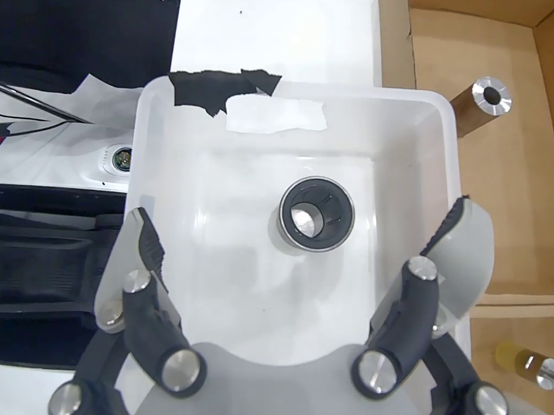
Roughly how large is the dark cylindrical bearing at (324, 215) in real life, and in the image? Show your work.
True span ≈ 5.1 cm
Endpoints: (280, 205), (353, 223)
Apparent span = √((353 - 280)² + (223 - 205)²) = 75 px
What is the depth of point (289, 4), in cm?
28.8
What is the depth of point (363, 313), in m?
0.230
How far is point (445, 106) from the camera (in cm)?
16.5
